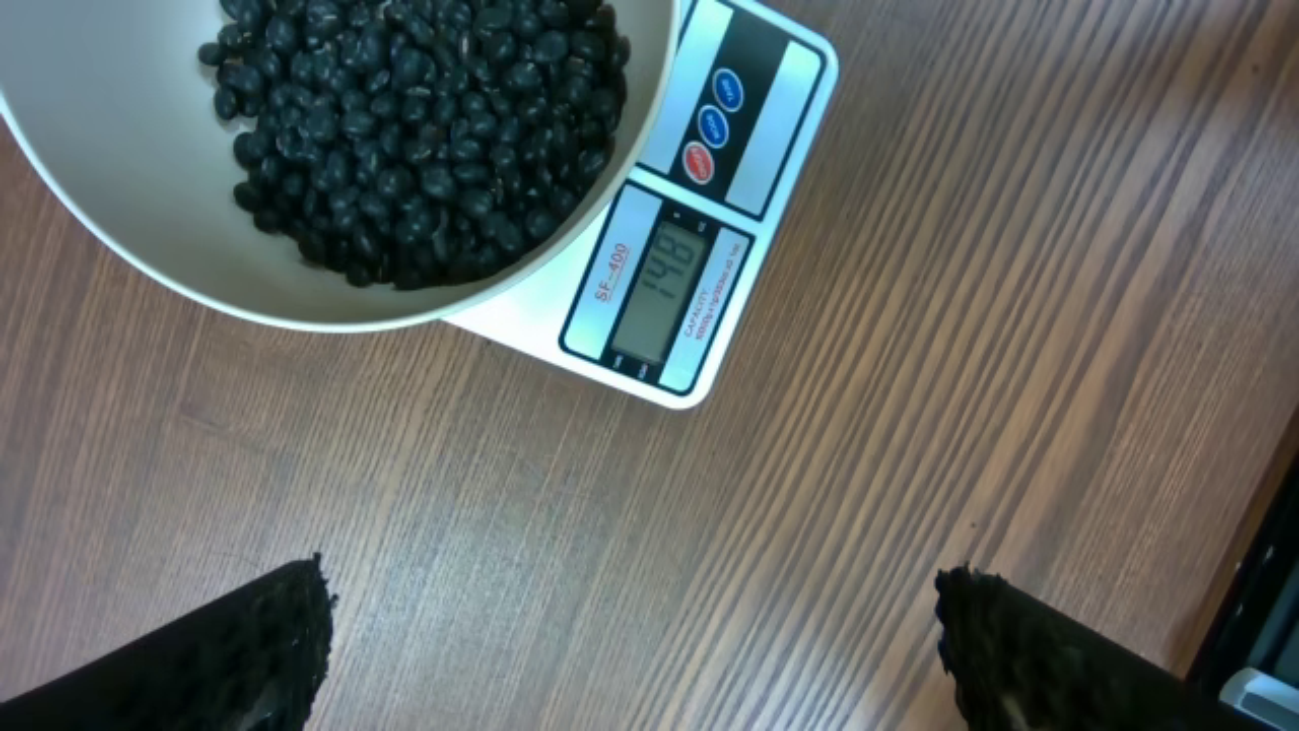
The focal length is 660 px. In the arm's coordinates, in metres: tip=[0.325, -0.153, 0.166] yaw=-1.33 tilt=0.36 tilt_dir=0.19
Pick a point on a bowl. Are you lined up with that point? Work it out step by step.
Bowl: at (124, 135)
Where the gripper would land: (640, 409)
Error right in the picture ≈ -0.145 m
Error up in the picture ≈ 0.089 m
Picture right, in the arm's axes = (cos(yaw), sin(yaw)) = (cos(-1.33), sin(-1.33)) = (0.238, -0.971)
Picture up, in the arm's axes = (-sin(yaw), cos(yaw)) = (0.971, 0.238)
Move = error right × picture right + error up × picture up = -0.145 × (0.238, -0.971) + 0.089 × (0.971, 0.238) = (0.052, 0.162) m
Target = tip + move = (0.325, -0.153) + (0.052, 0.162) = (0.377, 0.009) m
Length of the move = √(0.052² + 0.162²) = 0.170 m
Lined up (within 0.02 m)? 0.170 ≥ 0.02, so no
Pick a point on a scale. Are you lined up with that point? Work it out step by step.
Scale: at (630, 311)
Where the gripper would land: (640, 409)
Error right in the picture ≈ -0.005 m
Error up in the picture ≈ 0.040 m
Picture right, in the arm's axes = (cos(yaw), sin(yaw)) = (cos(-1.33), sin(-1.33)) = (0.238, -0.971)
Picture up, in the arm's axes = (-sin(yaw), cos(yaw)) = (0.971, 0.238)
Move = error right × picture right + error up × picture up = -0.005 × (0.238, -0.971) + 0.040 × (0.971, 0.238) = (0.038, 0.014) m
Target = tip + move = (0.325, -0.153) + (0.038, 0.014) = (0.363, -0.139) m
Length of the move = √(0.038² + 0.014²) = 0.040 m
Lined up (within 0.02 m)? 0.040 ≥ 0.02, so no
